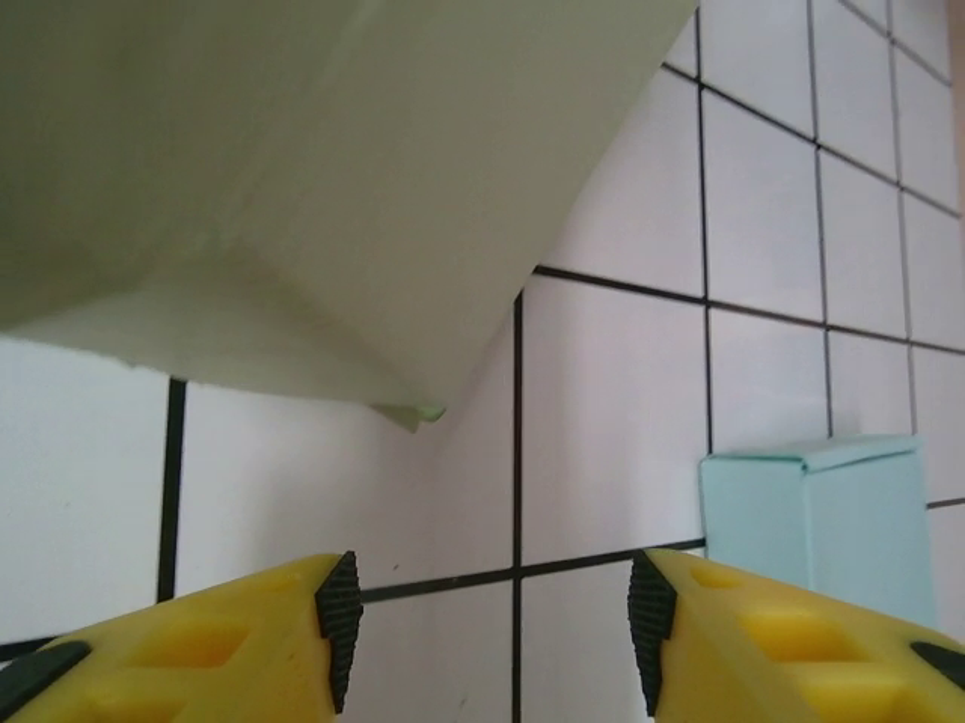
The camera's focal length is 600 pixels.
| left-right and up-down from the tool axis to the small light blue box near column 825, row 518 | Right 122 mm and down 73 mm. |
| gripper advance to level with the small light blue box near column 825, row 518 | 100 mm. |
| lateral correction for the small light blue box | Right 122 mm. |
